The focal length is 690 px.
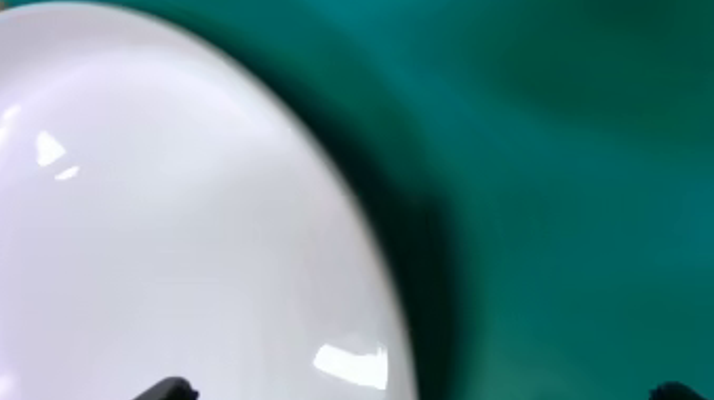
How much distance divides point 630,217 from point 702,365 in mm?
35

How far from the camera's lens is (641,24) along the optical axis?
137 millimetres

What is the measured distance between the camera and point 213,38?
0.181 m

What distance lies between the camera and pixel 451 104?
0.157m

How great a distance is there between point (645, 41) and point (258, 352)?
0.404ft

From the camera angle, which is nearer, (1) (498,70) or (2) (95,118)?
(1) (498,70)

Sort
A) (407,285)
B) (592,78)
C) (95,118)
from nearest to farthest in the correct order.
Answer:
1. (592,78)
2. (407,285)
3. (95,118)

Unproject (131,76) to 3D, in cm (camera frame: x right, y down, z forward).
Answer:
(-5.8, -3.2, 18.2)

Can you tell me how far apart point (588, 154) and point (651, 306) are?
3.6cm

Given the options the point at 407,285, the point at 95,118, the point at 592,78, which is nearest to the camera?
the point at 592,78

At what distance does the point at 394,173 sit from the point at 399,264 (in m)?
0.023

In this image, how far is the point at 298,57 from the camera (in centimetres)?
17.2

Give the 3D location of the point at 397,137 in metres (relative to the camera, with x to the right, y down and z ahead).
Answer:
(0.010, -0.015, 0.164)

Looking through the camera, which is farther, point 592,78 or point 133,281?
point 133,281

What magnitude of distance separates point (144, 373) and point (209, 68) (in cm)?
9.4

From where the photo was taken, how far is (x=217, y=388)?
19.5 cm

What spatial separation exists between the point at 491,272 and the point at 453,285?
0.033ft

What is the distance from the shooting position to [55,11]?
0.179 m

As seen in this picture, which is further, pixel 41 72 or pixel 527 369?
pixel 41 72

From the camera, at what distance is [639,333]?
14.8 cm

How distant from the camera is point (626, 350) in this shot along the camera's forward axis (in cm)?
15.0

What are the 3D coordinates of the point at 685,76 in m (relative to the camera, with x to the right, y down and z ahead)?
(0.068, -0.025, 0.135)

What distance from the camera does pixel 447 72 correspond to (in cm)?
15.6
